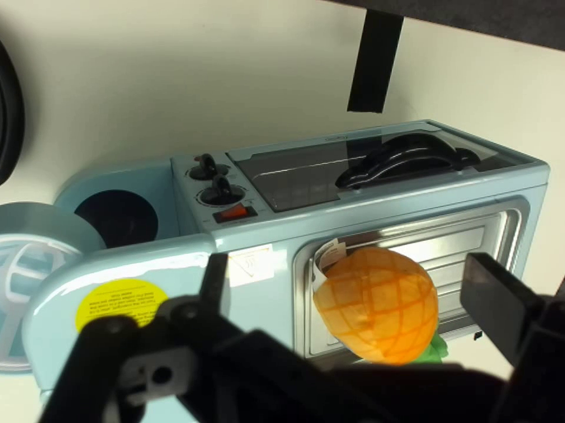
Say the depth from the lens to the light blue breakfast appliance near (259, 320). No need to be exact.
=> 0.34 meters
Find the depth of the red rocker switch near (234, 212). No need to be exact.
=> 0.33 meters
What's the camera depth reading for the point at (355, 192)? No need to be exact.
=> 0.35 meters
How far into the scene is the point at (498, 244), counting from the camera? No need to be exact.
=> 0.40 meters
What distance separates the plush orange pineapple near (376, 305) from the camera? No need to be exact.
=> 0.31 meters
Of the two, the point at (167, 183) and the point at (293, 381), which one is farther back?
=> the point at (167, 183)
